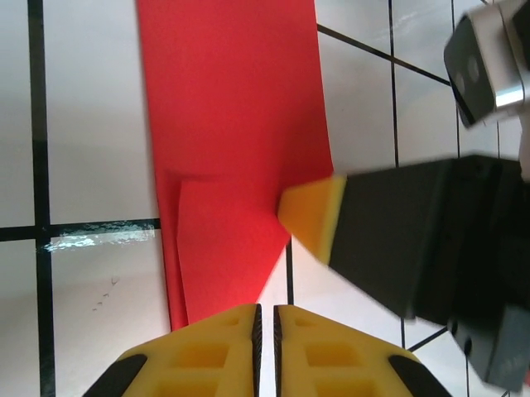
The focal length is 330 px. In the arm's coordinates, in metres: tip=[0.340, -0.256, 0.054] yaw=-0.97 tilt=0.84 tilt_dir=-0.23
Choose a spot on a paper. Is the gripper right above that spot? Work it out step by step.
Paper: at (233, 124)
Spot straight below the gripper: (194, 292)
Error right in the picture: about 0.016 m
Error up in the picture: about 0.069 m
Picture right, in the arm's axes = (cos(yaw), sin(yaw)) = (cos(-0.97), sin(-0.97)) = (0.565, -0.825)
Picture up, in the arm's axes = (-sin(yaw), cos(yaw)) = (0.825, 0.565)
Move = error right * picture right + error up * picture up = 0.016 * (0.565, -0.825) + 0.069 * (0.825, 0.565) = (0.066, 0.026) m
Goal = tip + move = (0.340, -0.256) + (0.066, 0.026) = (0.406, -0.230) m
Length of the move = sqrt(0.066^2 + 0.026^2) = 0.071 m
Lined up (within 0.02 m)? 0.071 >= 0.02, so no
